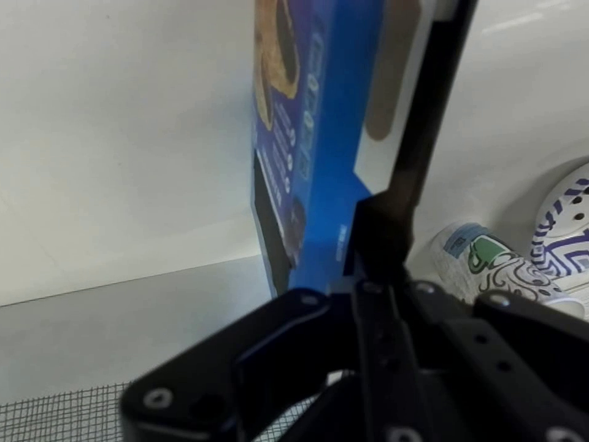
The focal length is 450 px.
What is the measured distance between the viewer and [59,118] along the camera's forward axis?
25.5 cm

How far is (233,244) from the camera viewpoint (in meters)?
0.35

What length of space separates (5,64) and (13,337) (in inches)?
6.86

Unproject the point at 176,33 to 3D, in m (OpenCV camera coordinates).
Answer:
(-0.064, -0.101, 0.243)

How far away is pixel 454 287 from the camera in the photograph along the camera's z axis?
15.04 inches

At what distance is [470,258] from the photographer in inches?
14.78

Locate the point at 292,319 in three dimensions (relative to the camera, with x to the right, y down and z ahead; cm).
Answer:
(0.0, 2.4, 11.1)

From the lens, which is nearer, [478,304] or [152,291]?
[478,304]

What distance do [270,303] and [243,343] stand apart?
0.062 feet

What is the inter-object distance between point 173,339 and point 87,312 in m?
0.07

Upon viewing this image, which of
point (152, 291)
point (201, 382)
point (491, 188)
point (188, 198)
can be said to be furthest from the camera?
point (491, 188)

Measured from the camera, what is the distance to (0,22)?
0.715 ft

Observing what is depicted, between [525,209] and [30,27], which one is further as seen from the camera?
[525,209]

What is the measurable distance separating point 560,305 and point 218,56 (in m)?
0.29

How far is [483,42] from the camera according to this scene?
299 mm

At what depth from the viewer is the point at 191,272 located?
0.35 m

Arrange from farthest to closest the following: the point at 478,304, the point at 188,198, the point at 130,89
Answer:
1. the point at 188,198
2. the point at 130,89
3. the point at 478,304

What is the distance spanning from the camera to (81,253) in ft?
1.04

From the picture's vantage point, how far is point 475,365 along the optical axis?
0.09 m

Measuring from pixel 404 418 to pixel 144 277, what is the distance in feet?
1.01

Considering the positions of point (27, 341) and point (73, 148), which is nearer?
point (73, 148)

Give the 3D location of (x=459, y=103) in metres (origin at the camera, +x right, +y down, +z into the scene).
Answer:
(0.119, -0.085, 0.326)

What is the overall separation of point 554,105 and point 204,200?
278mm
